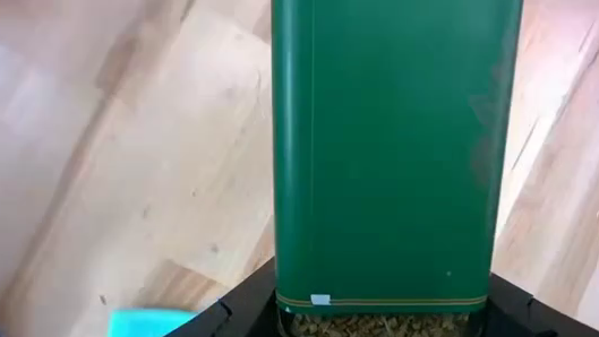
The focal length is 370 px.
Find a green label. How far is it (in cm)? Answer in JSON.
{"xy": [382, 167], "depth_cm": 6.2}
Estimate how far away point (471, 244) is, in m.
0.07
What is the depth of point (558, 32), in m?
0.23
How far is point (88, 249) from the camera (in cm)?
18.8
